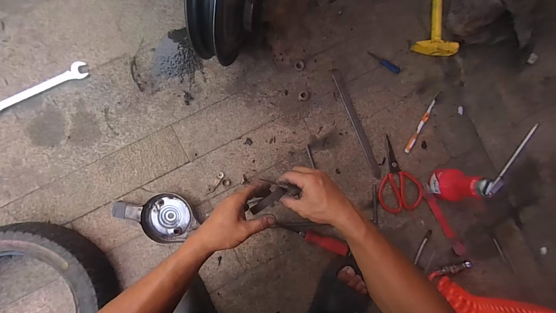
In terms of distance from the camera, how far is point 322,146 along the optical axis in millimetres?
588

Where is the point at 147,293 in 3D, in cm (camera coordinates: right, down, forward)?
(-16.9, 17.7, 30.7)

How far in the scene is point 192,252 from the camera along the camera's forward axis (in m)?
0.33

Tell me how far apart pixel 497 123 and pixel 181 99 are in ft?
2.56

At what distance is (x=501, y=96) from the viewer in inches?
22.99

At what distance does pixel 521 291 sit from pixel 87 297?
100.6 centimetres

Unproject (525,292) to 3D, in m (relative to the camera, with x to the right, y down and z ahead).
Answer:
(0.623, 0.343, 0.596)

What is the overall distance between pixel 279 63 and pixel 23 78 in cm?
59.2

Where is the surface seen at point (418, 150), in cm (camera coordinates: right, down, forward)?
(35.2, -1.4, 59.3)

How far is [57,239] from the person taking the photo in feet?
1.57

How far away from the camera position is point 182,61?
56.8cm

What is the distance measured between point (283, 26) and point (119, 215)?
588 millimetres

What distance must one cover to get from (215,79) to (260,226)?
38.1 centimetres

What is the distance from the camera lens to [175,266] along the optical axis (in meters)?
0.32

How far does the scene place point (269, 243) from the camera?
57.0 cm

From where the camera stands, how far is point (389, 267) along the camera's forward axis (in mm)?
333

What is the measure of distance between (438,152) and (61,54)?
0.94 metres

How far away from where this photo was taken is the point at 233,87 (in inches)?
22.80
